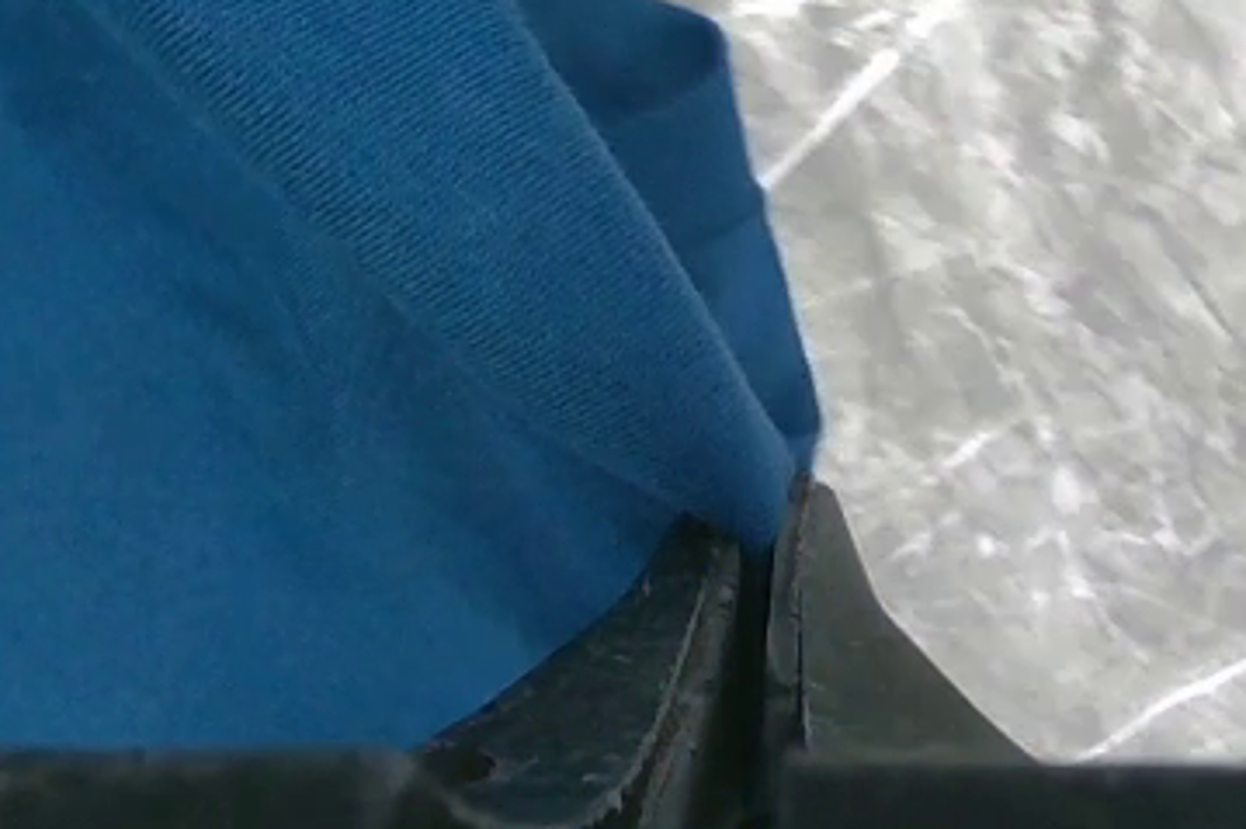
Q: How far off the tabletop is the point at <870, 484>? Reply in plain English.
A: Measured up from the tabletop, the point at <870, 484> is at 0 mm.
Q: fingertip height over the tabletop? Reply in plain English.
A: The fingertips are 84 mm off the tabletop.
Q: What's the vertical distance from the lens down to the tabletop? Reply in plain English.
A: The lens's height over the tabletop is 219 mm.
